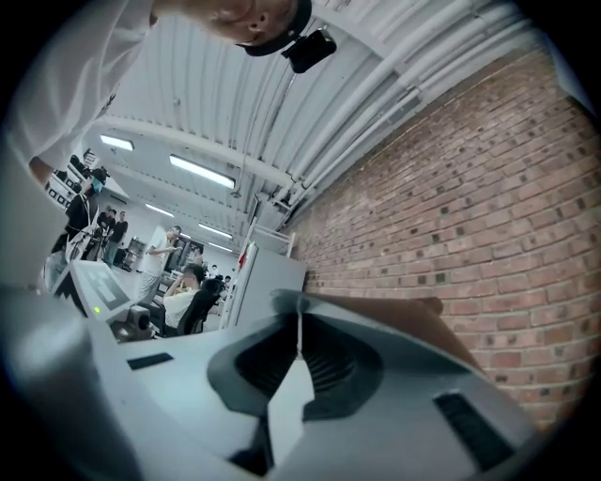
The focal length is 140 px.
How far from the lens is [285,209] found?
2452mm

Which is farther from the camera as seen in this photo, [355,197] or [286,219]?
[286,219]

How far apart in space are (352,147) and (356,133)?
0.128m

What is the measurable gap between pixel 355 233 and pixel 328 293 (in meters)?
0.496

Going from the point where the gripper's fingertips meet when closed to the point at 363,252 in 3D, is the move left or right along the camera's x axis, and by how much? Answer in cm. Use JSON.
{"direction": "right", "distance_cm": 41.0}

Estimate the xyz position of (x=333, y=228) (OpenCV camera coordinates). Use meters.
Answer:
(0.301, -0.108, 1.283)

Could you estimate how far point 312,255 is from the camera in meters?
1.472

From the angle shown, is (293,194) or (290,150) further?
(293,194)

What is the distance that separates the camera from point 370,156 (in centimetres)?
114.2

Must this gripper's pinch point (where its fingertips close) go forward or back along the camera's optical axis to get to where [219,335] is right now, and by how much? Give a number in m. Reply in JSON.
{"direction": "back", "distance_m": 0.048}

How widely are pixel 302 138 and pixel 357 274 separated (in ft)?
5.594

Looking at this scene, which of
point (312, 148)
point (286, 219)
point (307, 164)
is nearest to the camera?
point (312, 148)

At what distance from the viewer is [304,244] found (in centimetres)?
174.5

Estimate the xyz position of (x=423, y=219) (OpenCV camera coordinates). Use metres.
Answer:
(0.602, -0.104, 0.561)

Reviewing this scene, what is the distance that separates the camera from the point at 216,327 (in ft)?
8.224

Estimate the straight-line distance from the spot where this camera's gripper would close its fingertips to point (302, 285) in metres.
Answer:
1.234

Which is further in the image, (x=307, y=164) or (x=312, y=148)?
(x=307, y=164)

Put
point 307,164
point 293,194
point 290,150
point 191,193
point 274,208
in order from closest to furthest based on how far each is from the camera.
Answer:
point 307,164, point 290,150, point 293,194, point 274,208, point 191,193

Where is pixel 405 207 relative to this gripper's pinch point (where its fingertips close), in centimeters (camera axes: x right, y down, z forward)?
(59.4, -24.1, 57.5)

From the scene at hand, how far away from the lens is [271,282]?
3.808ft

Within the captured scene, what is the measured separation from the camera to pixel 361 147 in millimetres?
1243

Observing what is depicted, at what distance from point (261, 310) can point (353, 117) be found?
202.2 cm

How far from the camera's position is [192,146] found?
159.0 cm

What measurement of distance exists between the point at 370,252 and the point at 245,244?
4.587 ft

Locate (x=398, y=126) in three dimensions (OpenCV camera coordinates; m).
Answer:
(0.852, -1.001, 0.886)

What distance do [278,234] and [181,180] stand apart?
3067 mm

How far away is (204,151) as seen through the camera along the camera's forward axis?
1681mm
